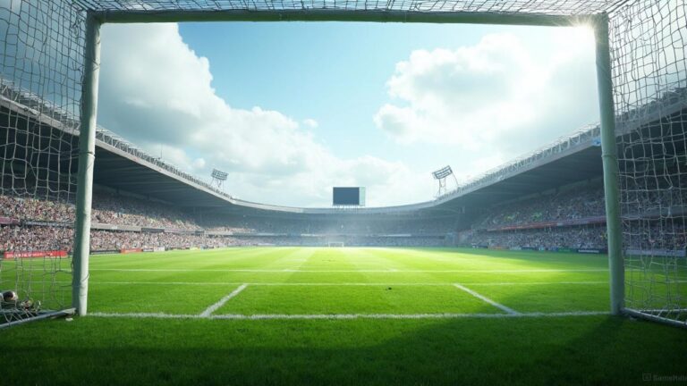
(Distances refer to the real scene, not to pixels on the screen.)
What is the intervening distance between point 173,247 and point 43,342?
160 ft

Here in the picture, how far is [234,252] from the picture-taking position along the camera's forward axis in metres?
35.1

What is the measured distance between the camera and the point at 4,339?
440 cm

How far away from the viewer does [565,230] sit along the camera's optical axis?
3891 cm

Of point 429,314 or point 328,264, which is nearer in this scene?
point 429,314

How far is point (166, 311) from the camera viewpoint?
6129 millimetres

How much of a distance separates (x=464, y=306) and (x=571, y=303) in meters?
2.34

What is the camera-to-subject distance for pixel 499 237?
51.7 meters

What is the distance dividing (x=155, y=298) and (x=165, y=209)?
186 ft

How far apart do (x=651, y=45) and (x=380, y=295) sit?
7262mm

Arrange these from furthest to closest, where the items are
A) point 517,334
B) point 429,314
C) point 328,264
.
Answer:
1. point 328,264
2. point 429,314
3. point 517,334

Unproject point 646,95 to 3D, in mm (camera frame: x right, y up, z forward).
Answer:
(5707, 1846, 6223)

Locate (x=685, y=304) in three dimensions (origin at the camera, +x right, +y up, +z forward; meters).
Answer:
(6.88, -2.24, 6.64)

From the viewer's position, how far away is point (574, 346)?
13.8ft

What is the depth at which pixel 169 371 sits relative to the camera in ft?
11.3

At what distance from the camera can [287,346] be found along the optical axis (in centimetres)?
424

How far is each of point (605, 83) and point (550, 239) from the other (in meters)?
40.6

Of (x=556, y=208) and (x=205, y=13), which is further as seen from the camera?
(x=556, y=208)

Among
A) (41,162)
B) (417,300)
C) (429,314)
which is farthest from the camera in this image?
(41,162)

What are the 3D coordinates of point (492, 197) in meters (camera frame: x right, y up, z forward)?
(25.01, -0.83, 55.44)

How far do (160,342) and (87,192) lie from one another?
327cm

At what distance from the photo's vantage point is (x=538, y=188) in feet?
153
